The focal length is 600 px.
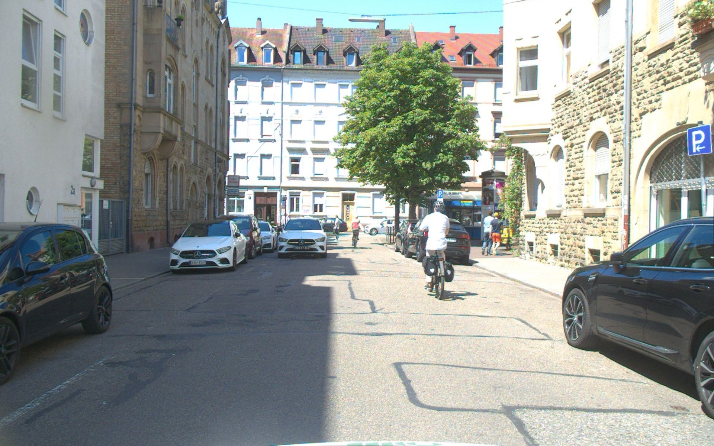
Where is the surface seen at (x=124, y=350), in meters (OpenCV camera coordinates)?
(-2.77, 1.45, 6.96)

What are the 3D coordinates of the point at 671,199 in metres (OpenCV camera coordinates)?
(7.65, -0.47, 14.91)

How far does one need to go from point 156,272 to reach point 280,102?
149 ft

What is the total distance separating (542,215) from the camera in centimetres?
2144

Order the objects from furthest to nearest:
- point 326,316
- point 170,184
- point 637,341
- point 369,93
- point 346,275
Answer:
1. point 369,93
2. point 170,184
3. point 346,275
4. point 326,316
5. point 637,341

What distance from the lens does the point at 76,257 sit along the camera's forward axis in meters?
7.63

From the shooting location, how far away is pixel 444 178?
31.4 meters

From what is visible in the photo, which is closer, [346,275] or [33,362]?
[33,362]

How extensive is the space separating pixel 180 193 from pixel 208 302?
2057 cm

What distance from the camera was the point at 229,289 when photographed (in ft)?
41.7

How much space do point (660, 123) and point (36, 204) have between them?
1539 centimetres

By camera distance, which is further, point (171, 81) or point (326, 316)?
point (171, 81)

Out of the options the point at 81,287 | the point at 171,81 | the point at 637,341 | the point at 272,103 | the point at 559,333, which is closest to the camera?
the point at 637,341

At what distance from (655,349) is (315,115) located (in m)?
56.0

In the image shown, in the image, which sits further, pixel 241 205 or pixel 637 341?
pixel 241 205

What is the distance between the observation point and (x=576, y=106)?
1851 cm

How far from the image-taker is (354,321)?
8730mm

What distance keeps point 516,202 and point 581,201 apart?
21.5ft

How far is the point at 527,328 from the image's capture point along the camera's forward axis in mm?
8564

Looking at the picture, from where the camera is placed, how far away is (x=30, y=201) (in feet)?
49.4

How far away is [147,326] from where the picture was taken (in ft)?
28.4

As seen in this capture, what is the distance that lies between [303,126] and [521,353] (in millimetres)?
55016

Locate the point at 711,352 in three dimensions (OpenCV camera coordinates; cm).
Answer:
(293, 106, 505)
